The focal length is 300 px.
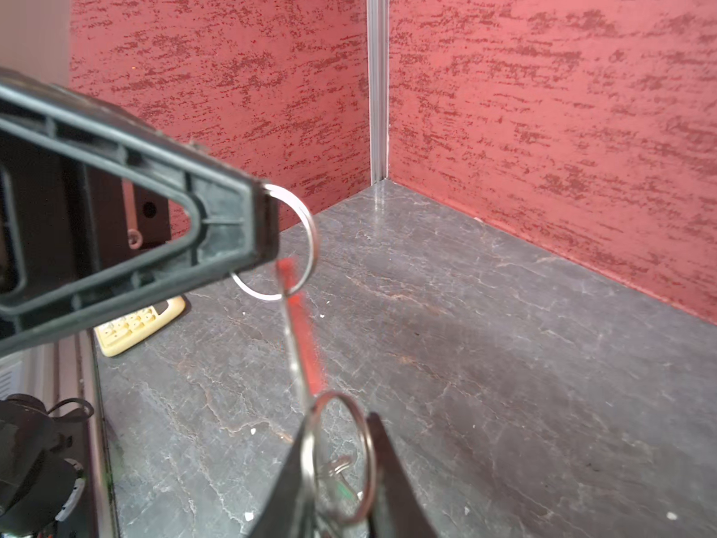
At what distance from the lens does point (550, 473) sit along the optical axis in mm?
331

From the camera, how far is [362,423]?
4.09 inches

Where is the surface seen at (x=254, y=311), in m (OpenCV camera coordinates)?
(-0.178, 0.068, 0.504)

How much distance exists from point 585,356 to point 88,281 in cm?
51.9

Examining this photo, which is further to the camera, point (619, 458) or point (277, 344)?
point (277, 344)

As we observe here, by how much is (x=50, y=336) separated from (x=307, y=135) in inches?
26.51

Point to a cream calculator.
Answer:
[139,324]

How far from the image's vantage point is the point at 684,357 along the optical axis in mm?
420

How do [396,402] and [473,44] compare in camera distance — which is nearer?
[396,402]

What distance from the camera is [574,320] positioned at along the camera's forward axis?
466 mm

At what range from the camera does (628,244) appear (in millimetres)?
502

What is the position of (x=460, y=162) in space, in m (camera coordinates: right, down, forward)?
(0.216, -0.214, 0.661)

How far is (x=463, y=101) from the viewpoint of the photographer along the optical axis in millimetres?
596

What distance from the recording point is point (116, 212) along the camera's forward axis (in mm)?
85

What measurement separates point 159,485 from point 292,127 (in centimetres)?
60.2

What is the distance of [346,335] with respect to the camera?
464 millimetres

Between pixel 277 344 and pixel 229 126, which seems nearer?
pixel 277 344

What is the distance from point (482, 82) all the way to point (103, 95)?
617mm
